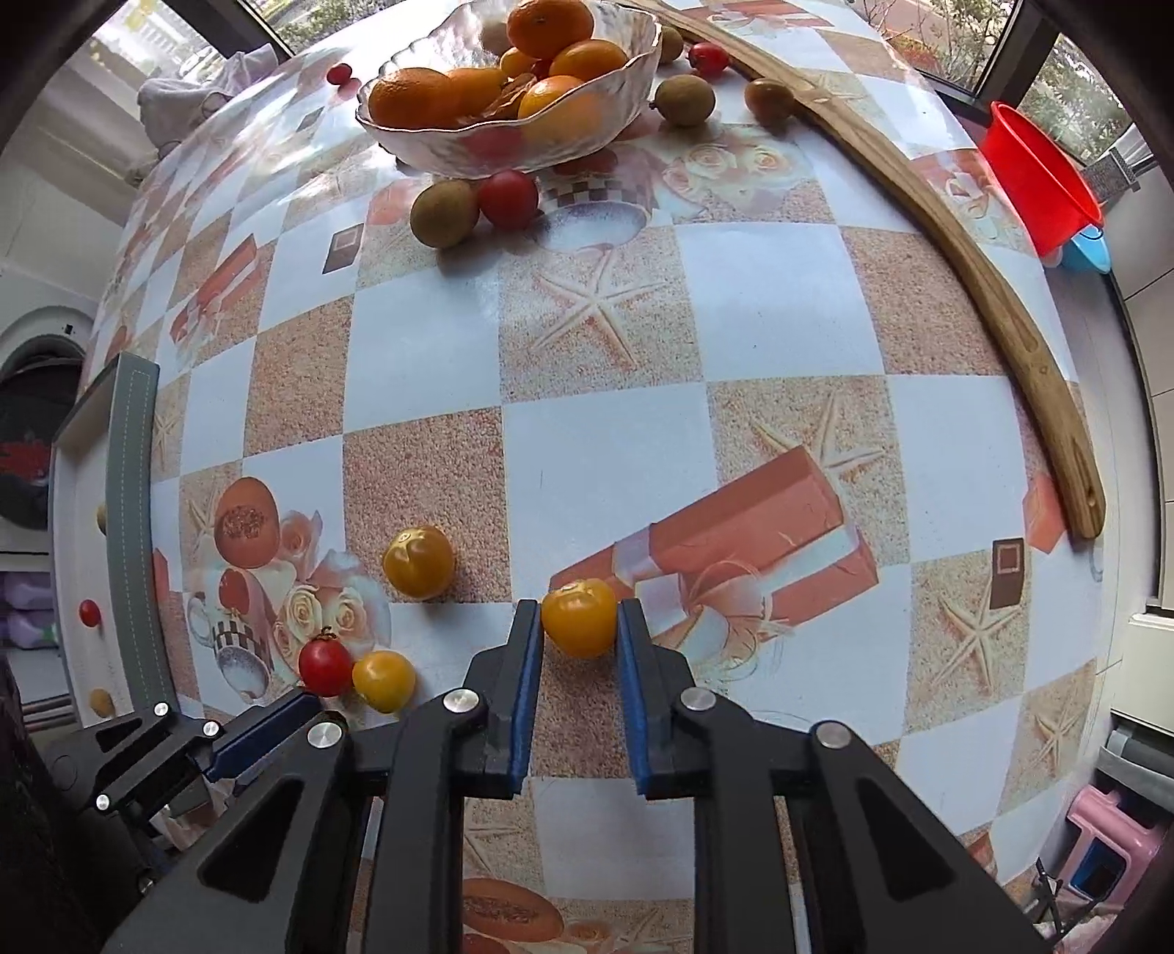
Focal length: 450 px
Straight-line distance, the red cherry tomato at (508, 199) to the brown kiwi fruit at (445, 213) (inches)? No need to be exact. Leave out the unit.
1

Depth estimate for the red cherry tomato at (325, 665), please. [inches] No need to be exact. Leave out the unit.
5

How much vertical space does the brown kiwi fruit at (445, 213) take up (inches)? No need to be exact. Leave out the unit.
1

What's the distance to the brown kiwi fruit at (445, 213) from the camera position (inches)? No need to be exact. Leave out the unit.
5

